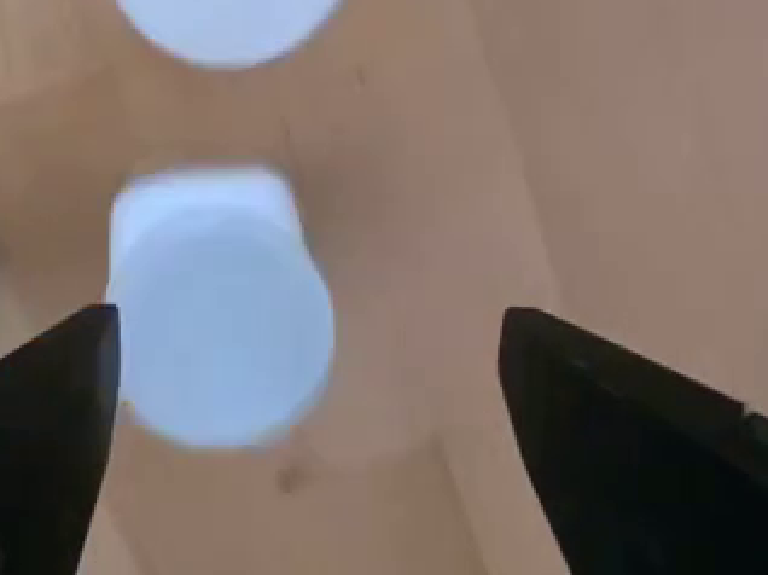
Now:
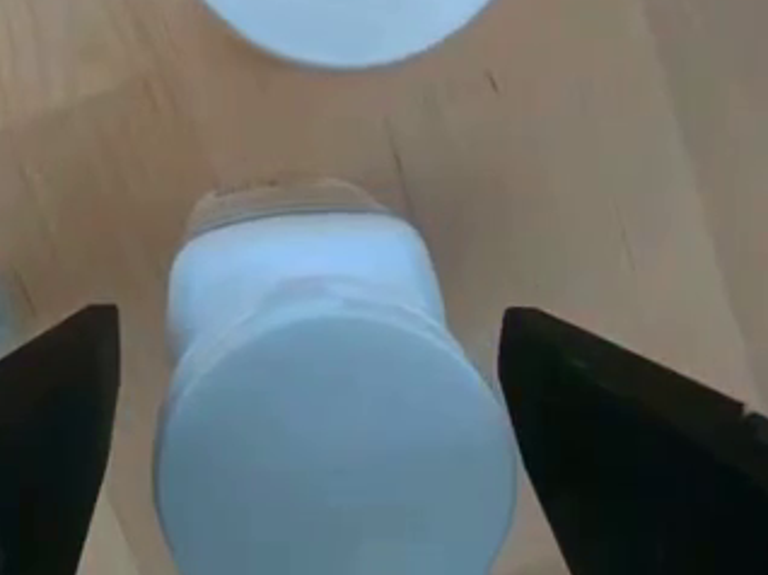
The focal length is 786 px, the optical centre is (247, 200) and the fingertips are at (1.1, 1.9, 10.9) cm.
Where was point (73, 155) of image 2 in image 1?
[33, 134]
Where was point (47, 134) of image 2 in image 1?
[12, 117]
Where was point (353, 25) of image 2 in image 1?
[234, 31]
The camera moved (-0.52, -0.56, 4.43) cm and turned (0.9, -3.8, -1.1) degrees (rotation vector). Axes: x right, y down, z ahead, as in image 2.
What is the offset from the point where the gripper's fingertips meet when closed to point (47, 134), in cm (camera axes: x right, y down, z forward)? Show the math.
Same point in image 1: (12, 117)
Lens distortion: small
Without the rotation = (12, 117) rotated by (-0.9, 3.8, 1.1) degrees = (70, 127)
Shift in x = 70 − 47 = 23 px
Pixels from centre = 70 − 247 = -177 px
Depth = (focal length × move right − pixels from centre × move ahead) ÷ shift = (786 × (-0.52) − (-177) × 4.43) ÷ 23 = (-408.72 − (-784.11)) ÷ 23 = 375.39 ÷ 23 = 16.3 cm
Right of the camera = (x − centre x) × depth ÷ focal length = (47 − 247) × 16.3 ÷ 786 = -4.1 cm
Down from the camera = (y − centre y) × depth ÷ focal length = (134 − 200) × 16.3 ÷ 786 = -1.4 cm
From the fingertips = (right, down, depth) − fingertips = (-4.1, -1.4, 16.3) − (1.1, 1.9, 10.9) = (-5.2, -3.3, 5.4) cm
If I closed now, would that point be between the fingertips? no
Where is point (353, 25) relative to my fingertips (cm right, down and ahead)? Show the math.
Same point in image 1: (234, 31)
Lens distortion: small
Without the rotation = (234, 31) rotated by (-0.9, 3.8, 1.1) degrees = (289, 44)
Shift in x = 289 − 353 = -64 px
Pixels from centre = 289 − 247 = 42 px
Depth = (focal length × move right − pixels from centre × move ahead) ÷ shift = (786 × (-0.52) − 42 × 4.43) ÷ (-64) = (-408.72 − 186.06) ÷ (-64) = -594.78 ÷ (-64) = 9.3 cm
Right of the camera = (x − centre x) × depth ÷ focal length = (353 − 247) × 9.3 ÷ 786 = 1.3 cm
Down from the camera = (y − centre y) × depth ÷ focal length = (25 − 200) × 9.3 ÷ 786 = -2.1 cm
From the fingertips = (right, down, depth) − fingertips = (1.3, -2.1, 9.3) − (1.1, 1.9, 10.9) = (0.2, -4.0, -1.6) cm
If I closed now, would that point be between the fingertips? no
